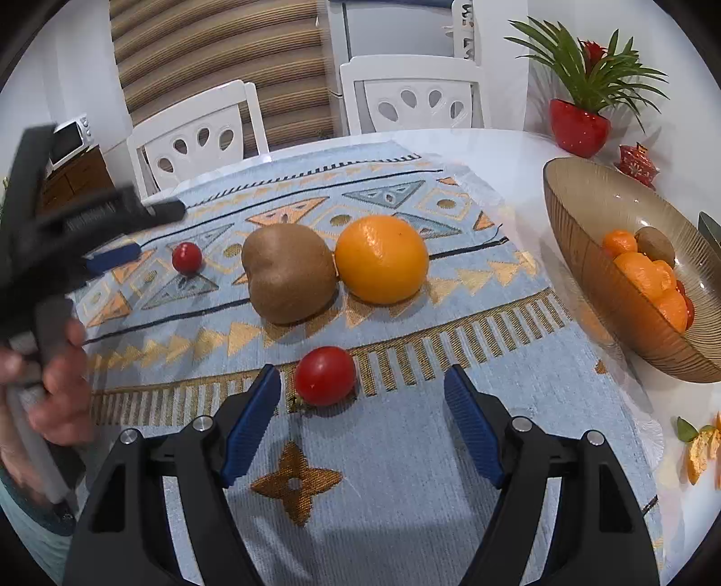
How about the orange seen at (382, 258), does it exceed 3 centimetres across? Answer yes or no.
yes
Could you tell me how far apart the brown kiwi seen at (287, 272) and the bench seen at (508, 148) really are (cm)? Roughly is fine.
48
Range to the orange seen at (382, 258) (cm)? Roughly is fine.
15
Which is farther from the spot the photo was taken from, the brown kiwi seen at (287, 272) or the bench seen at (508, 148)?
bench
